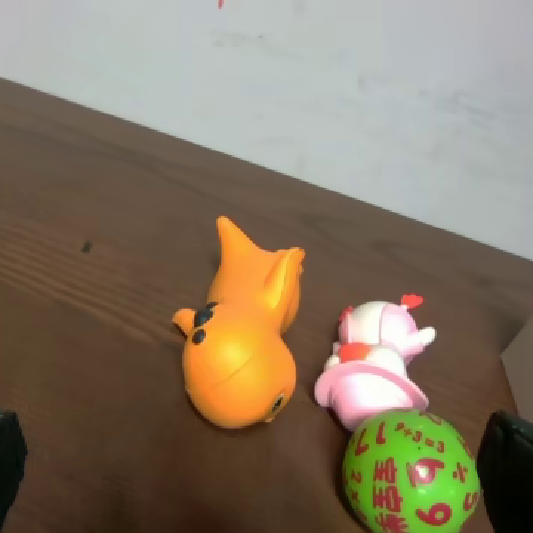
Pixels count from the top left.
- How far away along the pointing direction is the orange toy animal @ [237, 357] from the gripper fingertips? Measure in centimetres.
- About 13.6 cm along the axis.
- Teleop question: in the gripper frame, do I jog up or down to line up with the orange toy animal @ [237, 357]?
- It's down in the gripper's frame.
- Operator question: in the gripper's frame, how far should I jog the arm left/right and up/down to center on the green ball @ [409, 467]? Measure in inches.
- Shift 3.1 in right and 4.3 in down.
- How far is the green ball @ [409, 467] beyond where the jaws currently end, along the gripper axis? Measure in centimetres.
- Roughly 8.8 cm ahead of the tips.
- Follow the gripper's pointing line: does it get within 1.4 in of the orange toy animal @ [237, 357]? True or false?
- false
